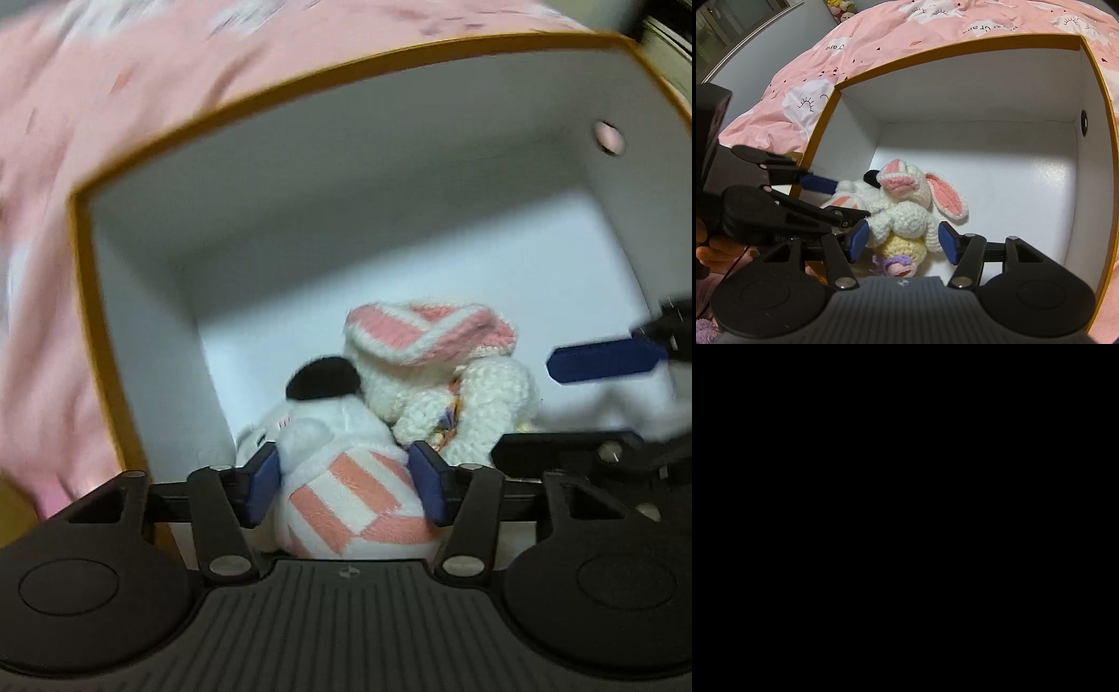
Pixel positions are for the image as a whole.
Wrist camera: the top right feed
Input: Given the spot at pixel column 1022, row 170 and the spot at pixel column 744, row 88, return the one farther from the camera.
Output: The spot at pixel column 744, row 88.
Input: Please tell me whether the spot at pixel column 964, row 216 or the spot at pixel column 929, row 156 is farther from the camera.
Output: The spot at pixel column 929, row 156.
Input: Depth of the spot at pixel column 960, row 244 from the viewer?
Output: 9.9 cm.
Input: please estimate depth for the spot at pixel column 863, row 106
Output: 28.8 cm.
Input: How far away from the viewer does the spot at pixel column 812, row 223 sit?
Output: 11.5 cm.
